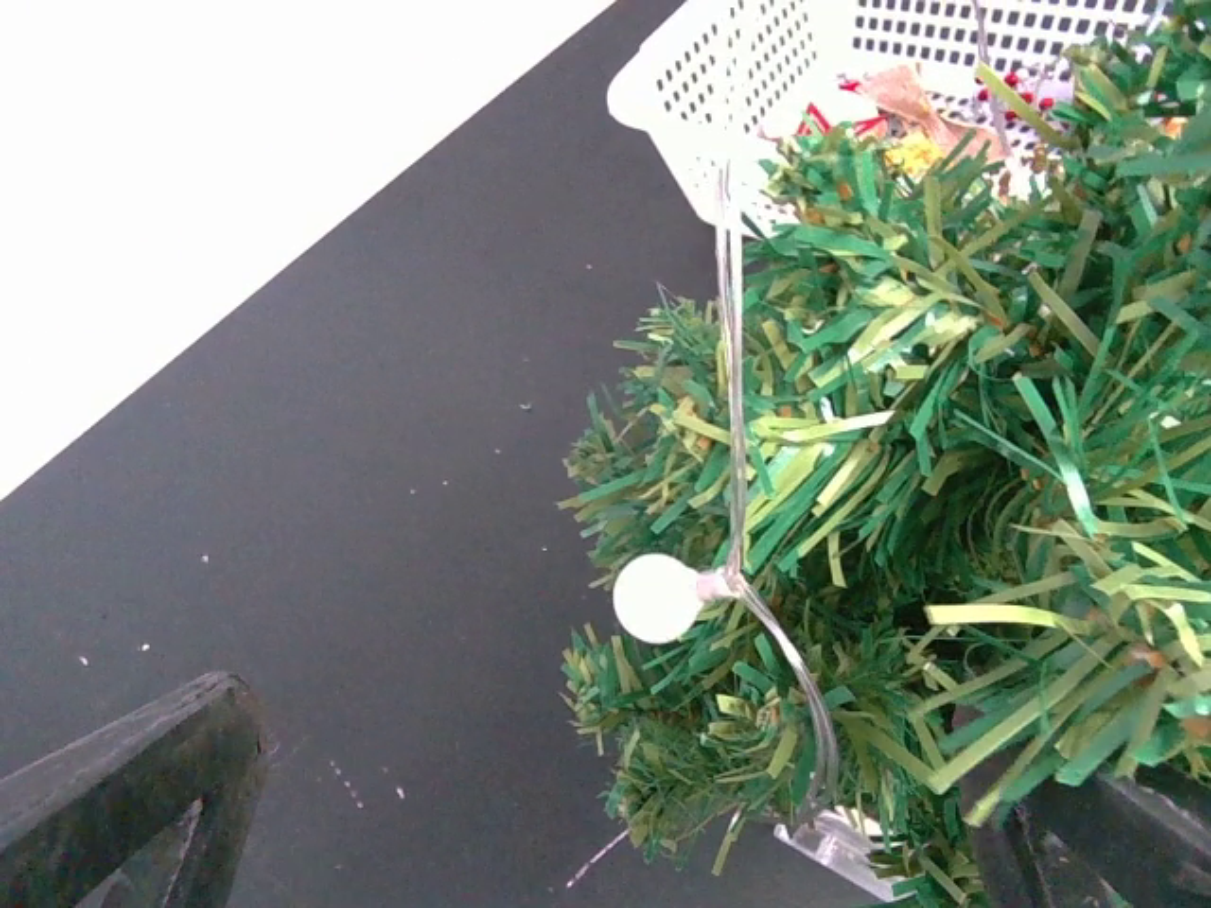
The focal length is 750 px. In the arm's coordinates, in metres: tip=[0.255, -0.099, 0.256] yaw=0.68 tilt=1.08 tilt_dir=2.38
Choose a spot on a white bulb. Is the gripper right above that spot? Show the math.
White bulb: at (657, 591)
Going straight down, the gripper lands at: (688, 811)
Offset right in the image ≈ 0.003 m
Offset up in the image ≈ 0.025 m
Image right, in the arm's axes = (cos(yaw), sin(yaw)) = (cos(0.68), sin(0.68)) = (0.778, 0.629)
Image up, in the arm's axes = (-sin(yaw), cos(yaw)) = (-0.629, 0.778)
Move = offset right × image right + offset up × image up = 0.003 × (0.778, 0.629) + 0.025 × (-0.629, 0.778) = (-0.013, 0.021) m
Goal = tip + move = (0.255, -0.099) + (-0.013, 0.021) = (0.242, -0.078) m
Length of the move = √((-0.013)² + 0.021²) = 0.025 m
Lined up (within 0.02 m)? 0.025 ≥ 0.02, so no
